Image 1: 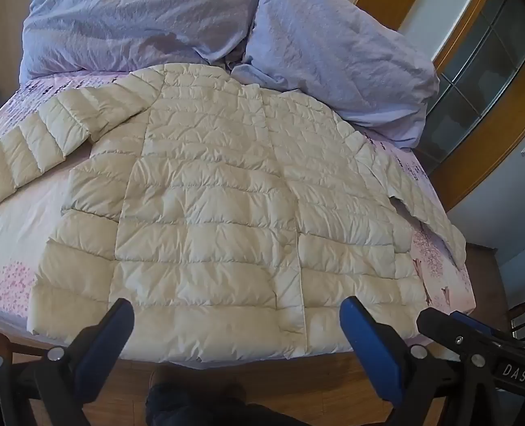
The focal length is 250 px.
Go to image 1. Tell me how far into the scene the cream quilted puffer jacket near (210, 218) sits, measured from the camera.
267 mm
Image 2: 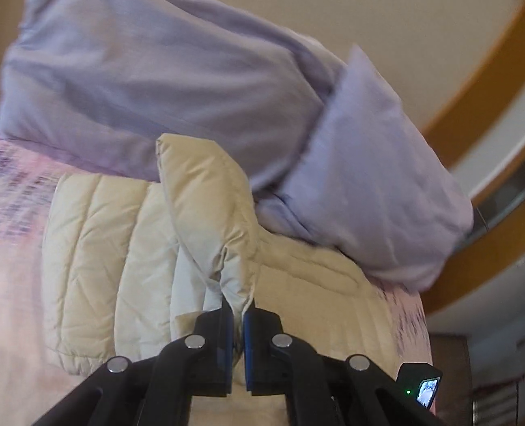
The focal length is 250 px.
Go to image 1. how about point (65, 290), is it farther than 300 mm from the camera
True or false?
False
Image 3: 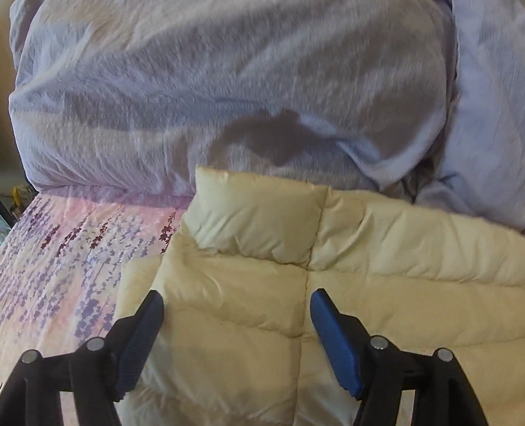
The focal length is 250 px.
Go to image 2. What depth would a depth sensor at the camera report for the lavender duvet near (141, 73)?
262 mm
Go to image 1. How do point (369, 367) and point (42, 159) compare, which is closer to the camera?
Point (369, 367)
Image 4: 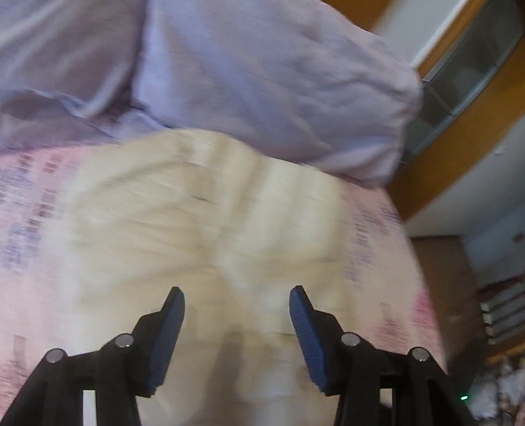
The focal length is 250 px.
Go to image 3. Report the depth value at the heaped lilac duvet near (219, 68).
163 mm
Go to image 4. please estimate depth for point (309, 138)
407 mm
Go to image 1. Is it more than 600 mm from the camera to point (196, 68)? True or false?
False
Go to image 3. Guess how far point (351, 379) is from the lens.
64 mm
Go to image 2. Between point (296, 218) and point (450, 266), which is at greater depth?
Point (450, 266)
